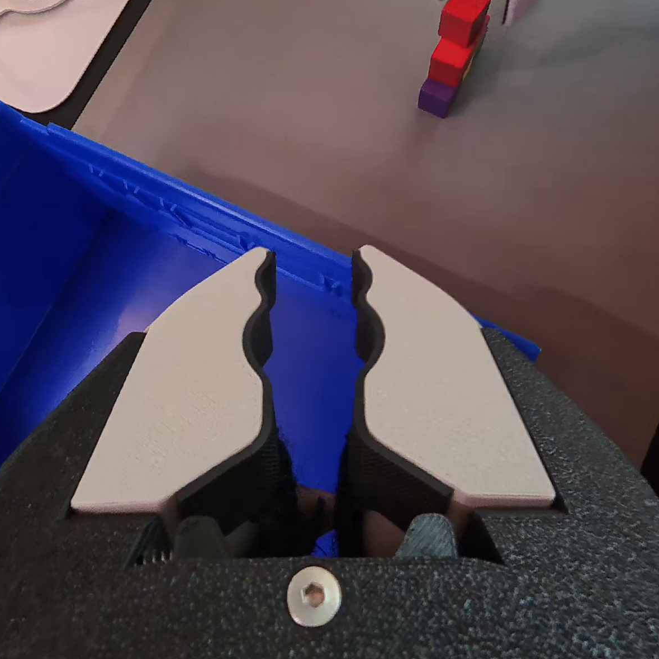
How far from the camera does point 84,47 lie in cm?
31.9

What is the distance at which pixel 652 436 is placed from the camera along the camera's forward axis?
0.877ft

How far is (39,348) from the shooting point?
0.986 ft

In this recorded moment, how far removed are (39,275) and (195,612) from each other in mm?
294

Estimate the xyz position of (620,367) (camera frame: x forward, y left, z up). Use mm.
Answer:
(272, -167, -19)

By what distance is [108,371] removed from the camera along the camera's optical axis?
0.278 ft

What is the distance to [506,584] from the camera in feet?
0.179

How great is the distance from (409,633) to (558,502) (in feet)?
0.096

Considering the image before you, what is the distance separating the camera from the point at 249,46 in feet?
1.024

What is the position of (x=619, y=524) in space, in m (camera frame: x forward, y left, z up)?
(0.064, -0.038, -0.025)

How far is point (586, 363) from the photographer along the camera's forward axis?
274 mm

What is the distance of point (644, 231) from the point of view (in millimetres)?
278

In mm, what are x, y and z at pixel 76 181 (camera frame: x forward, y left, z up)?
(268, 160, 95)

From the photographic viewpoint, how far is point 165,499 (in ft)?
0.215
